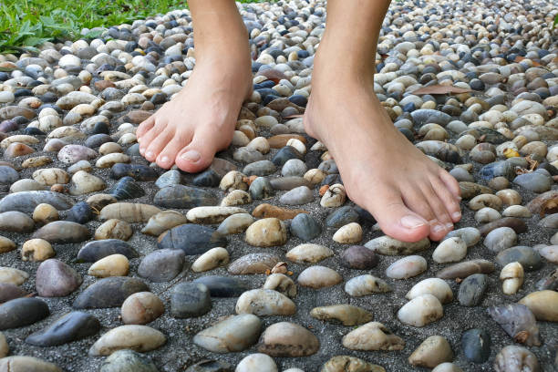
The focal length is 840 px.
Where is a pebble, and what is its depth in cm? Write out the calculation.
Pixel: (128, 340)
Opposite edges: (91, 346), (164, 335)
Size in the image = √((164 - 91)² + (346 - 335)²) = 74 px
True size ≈ 5.7 cm
Depth = focal length · true size / size in the image = 840 · 5.7 / 74 = 64.7 cm
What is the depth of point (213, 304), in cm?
71.1
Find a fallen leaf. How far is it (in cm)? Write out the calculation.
Pixel: (440, 89)
Opposite edges: (412, 92), (470, 90)
Size in the image = √((470 - 412)² + (92 - 90)²) = 58 px
True size ≈ 8.2 cm
Depth = focal length · true size / size in the image = 840 · 8.2 / 58 = 118.8 cm
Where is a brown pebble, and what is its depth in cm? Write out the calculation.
Pixel: (141, 308)
Opposite edges: (121, 314), (162, 303)
Size in the image = √((162 - 121)² + (314 - 303)²) = 42 px
True size ≈ 3.5 cm
Depth = focal length · true size / size in the image = 840 · 3.5 / 42 = 70.0 cm
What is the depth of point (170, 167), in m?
0.929
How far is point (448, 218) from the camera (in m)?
0.817
